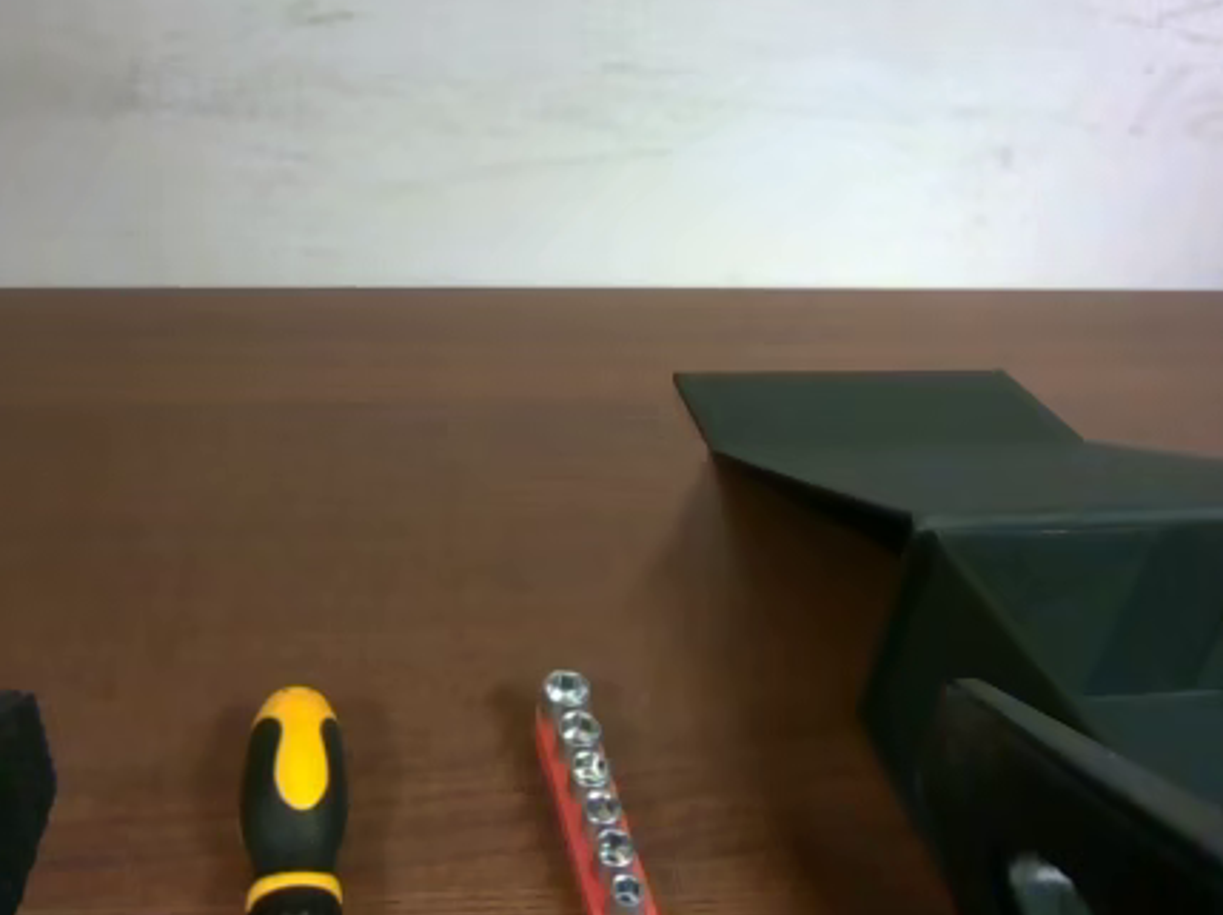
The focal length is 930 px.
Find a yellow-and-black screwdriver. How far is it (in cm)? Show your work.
Position in the image: (292, 816)
Edges: (240, 802), (346, 802)
Span in pixels = 346 - 240 = 106 px
Actual span: about 2.9 cm
Distance from the camera = focal length * actual span / span in pixels = 930 * 2.9 / 106 = 25.4 cm
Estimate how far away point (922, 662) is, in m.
0.29
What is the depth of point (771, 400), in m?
0.53
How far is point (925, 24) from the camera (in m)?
0.58
